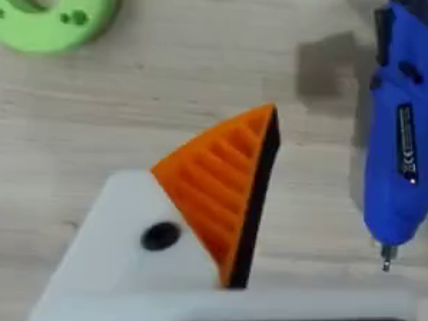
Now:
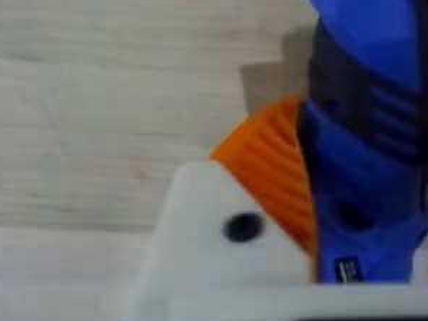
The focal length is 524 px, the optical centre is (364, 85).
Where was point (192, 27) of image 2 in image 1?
out of view
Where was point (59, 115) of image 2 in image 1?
[224, 38]
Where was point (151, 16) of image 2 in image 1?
out of view
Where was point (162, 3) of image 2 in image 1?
out of view
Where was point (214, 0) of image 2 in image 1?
out of view
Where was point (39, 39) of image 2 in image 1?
out of view
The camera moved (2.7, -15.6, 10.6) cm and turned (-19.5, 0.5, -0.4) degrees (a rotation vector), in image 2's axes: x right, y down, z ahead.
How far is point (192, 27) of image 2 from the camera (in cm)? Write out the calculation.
Same point in image 1: out of view, so can't triangulate
Depth by eye ≈ 18.9 cm
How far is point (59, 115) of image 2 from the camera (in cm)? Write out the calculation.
Same point in image 1: (224, 38)
Lens distortion: small
Without the rotation = (224, 38) rotated by (19.5, -0.5, 0.4) degrees = (206, -157)
Parallax in y = -157 - 115 = -272 px
Pixels from centre = -157 - 85 = -242 px
Depth = (focal length · move down - pixels from centre · move ahead) / parallax = (524 · (-15.6) - (-242) · 10.6) / (-272) = (-8174.4 - (-2565.2)) / (-272) = -5609.2 / (-272) = 20.6 cm
